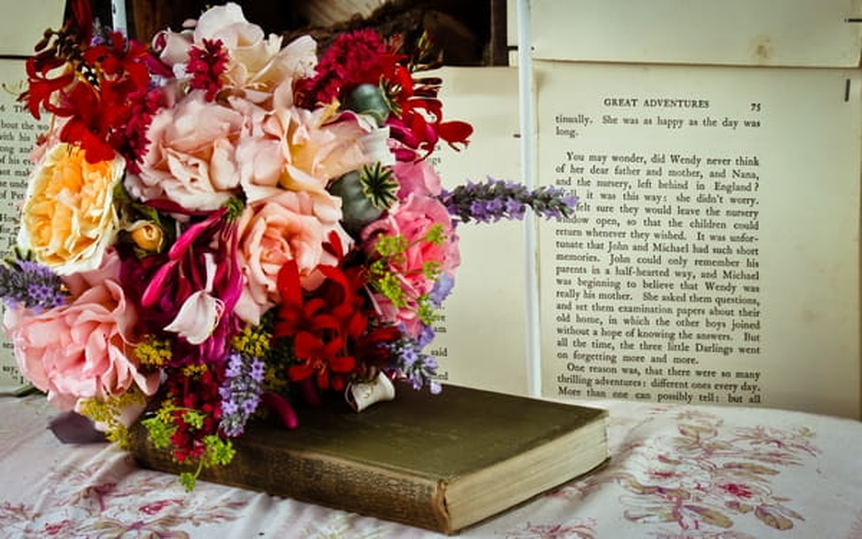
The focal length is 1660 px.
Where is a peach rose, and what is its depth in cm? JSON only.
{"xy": [283, 243], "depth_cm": 63.4}
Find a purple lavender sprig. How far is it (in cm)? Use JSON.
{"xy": [506, 201], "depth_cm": 68.8}
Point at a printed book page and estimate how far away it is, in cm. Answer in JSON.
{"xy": [484, 246], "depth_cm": 84.1}
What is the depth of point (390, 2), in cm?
84.2
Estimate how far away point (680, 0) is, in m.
0.800
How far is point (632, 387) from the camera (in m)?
0.829
